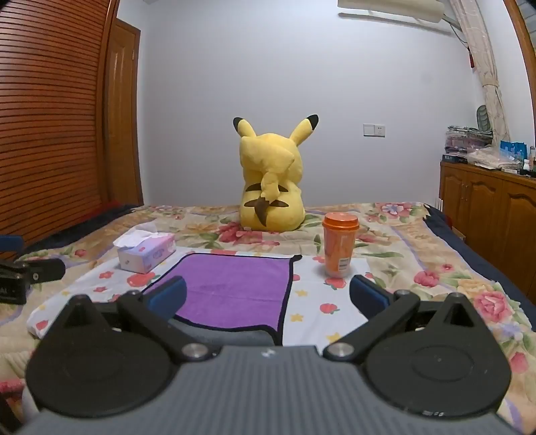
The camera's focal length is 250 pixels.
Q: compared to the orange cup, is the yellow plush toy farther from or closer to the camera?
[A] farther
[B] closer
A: [A] farther
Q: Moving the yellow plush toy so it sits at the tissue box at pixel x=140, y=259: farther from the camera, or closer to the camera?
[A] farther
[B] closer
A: [B] closer
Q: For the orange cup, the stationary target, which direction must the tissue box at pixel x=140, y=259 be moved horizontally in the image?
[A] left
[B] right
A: [B] right
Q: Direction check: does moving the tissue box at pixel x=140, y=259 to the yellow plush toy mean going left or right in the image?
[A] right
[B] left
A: [A] right
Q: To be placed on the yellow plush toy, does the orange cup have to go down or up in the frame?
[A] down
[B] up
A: [B] up
